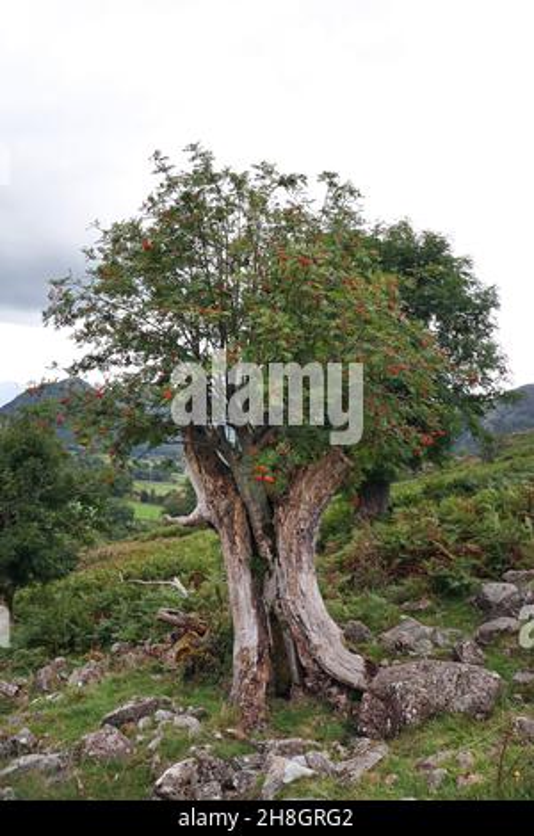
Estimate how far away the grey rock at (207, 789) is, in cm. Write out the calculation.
Edges: (194, 791), (223, 791)
Real size ≈ 33.4 cm
Size in the image = 223 − 194 = 29 px
Focal length ≈ 710 px
Depth = focal length × real size / size in the image = 710 × 33.4 / 29 = 817.7 cm
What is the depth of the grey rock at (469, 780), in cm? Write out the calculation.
Edges: (456, 782), (483, 777)
Real size ≈ 29.7 cm
Size in the image = √((483 − 456)² + (782 − 777)²) = 27 px
Depth = focal length × real size / size in the image = 710 × 29.7 / 27 = 781.0 cm
